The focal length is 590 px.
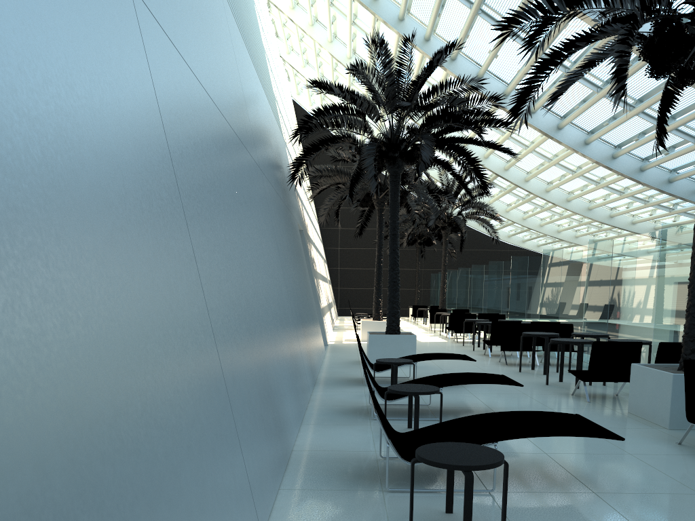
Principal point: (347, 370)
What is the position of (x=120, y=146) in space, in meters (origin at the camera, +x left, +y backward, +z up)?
(0.98, -2.54, 0.97)

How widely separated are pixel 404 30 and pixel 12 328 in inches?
755

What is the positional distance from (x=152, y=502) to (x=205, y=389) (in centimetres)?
107

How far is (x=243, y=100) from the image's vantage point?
7.96 metres

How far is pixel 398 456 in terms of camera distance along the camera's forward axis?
4.51 metres

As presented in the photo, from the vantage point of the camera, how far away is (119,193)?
94.7 inches

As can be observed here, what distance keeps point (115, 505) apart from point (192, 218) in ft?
7.35

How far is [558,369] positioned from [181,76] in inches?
390

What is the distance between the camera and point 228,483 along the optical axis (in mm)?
3143

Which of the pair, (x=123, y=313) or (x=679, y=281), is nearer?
(x=123, y=313)

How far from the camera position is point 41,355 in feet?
5.12

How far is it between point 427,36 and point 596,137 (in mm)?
5744

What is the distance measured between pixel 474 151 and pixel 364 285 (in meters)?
14.3

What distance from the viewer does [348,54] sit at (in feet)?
75.7

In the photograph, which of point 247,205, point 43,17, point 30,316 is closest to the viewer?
point 30,316

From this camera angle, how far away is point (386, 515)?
4.06m

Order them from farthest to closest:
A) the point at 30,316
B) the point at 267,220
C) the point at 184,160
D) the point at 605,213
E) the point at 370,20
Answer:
the point at 605,213 → the point at 370,20 → the point at 267,220 → the point at 184,160 → the point at 30,316

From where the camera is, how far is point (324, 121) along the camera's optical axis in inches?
438

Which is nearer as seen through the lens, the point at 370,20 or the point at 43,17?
the point at 43,17

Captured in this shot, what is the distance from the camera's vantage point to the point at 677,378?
22.0ft

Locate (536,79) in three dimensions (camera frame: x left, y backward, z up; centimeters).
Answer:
(-245, -768, 377)

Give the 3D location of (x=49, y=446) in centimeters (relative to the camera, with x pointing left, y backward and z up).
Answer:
(76, -151, -19)
